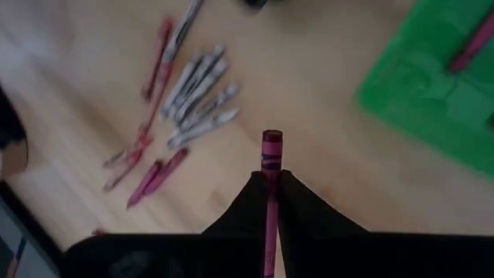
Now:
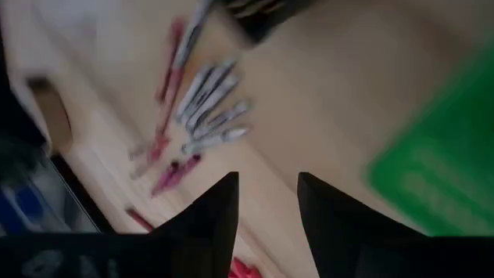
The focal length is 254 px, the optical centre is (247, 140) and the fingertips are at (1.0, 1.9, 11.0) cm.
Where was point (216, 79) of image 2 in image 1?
[207, 66]
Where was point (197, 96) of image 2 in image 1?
[186, 86]
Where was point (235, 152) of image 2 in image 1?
[224, 137]
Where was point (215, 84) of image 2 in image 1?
[205, 72]
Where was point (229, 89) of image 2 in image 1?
[219, 75]
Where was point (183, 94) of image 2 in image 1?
[171, 87]
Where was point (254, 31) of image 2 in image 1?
[255, 1]
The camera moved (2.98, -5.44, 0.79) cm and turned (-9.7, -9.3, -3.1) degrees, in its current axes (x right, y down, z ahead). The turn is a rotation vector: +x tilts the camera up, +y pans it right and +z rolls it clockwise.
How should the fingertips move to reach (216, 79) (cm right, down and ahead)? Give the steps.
Same point in image 1: (207, 66)
Lens distortion: small
With the camera's turn undone = (207, 66) rotated by (9.7, 9.3, 3.1) degrees = (253, 16)
Shift in y = 16 - 79 = -63 px
Pixels from centre = 16 - 140 = -124 px
Depth = (focal length * move down - pixels from centre * move ahead) / shift = (254 * (-5.44) - (-124) * 0.79) / (-63) = (-1381.76 - (-97.96)) / (-63) = -1283.8 / (-63) = 20.4 cm
Right of the camera = (x - centre x) * depth / focal length = (216 - 247) * 20.4 / 254 = -2.5 cm
Down from the camera = (y - centre y) * depth / focal length = (79 - 140) * 20.4 / 254 = -4.9 cm
Offset = (right, down, depth) - fingertips = (-2.5, -4.9, 20.4) - (1.0, 1.9, 11.0) = (-3.5, -6.8, 9.4) cm
Would closing now pinch that exact spot? no
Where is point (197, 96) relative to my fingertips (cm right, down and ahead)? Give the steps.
Same point in image 1: (186, 86)
Lens distortion: small
With the camera's turn undone = (186, 86) rotated by (9.7, 9.3, 3.1) degrees = (231, 39)
Shift in y = 39 - 96 = -57 px
Pixels from centre = 39 - 140 = -101 px
Depth = (focal length * move down - pixels from centre * move ahead) / shift = (254 * (-5.44) - (-101) * 0.79) / (-57) = (-1381.76 - (-79.79)) / (-57) = -1301.97 / (-57) = 22.8 cm
Right of the camera = (x - centre x) * depth / focal length = (197 - 247) * 22.8 / 254 = -4.5 cm
Down from the camera = (y - centre y) * depth / focal length = (96 - 140) * 22.8 / 254 = -3.9 cm
Offset = (right, down, depth) - fingertips = (-4.5, -3.9, 22.8) - (1.0, 1.9, 11.0) = (-5.5, -5.8, 11.8) cm
Would closing now pinch that exact spot? no
